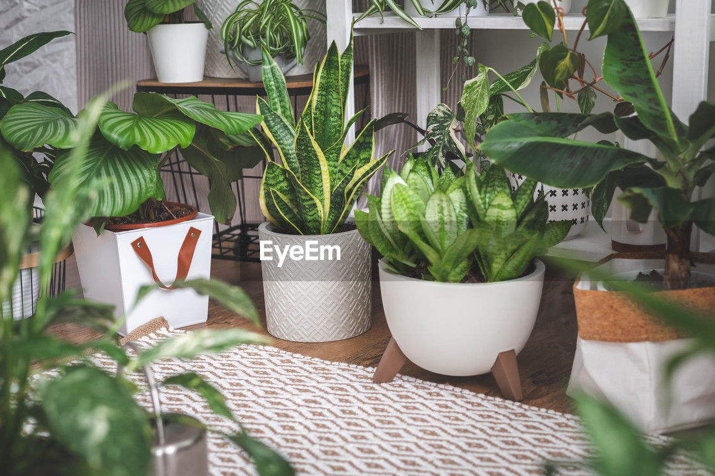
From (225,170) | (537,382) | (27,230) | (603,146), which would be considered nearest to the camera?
(27,230)

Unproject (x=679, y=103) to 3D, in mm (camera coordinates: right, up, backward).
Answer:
(557, 233, -1320)

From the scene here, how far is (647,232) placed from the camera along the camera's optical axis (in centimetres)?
157

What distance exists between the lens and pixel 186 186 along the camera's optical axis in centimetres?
264

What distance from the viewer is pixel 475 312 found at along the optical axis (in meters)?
1.29

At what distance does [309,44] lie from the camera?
207 centimetres

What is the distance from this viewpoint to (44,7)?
225cm

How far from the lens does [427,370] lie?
152 centimetres

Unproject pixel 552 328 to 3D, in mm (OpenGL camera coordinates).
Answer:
(437, -203, -1707)

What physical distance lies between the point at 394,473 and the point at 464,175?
0.55m

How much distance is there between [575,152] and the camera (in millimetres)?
1164

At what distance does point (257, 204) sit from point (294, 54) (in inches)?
28.3

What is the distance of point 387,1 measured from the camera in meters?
1.70

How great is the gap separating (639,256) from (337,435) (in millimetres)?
637

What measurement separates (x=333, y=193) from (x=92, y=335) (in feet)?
2.08

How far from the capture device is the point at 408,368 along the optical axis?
1525 mm

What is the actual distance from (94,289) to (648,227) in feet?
3.96

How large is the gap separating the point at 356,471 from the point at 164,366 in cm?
56

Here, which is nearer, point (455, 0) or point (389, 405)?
point (389, 405)

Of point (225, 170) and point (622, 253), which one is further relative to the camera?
point (225, 170)

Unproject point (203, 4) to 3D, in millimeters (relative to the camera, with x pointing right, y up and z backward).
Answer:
(-417, 635, -2090)

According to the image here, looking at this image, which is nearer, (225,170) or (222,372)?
(222,372)

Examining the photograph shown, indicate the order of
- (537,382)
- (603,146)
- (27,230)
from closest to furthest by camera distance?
(27,230), (603,146), (537,382)
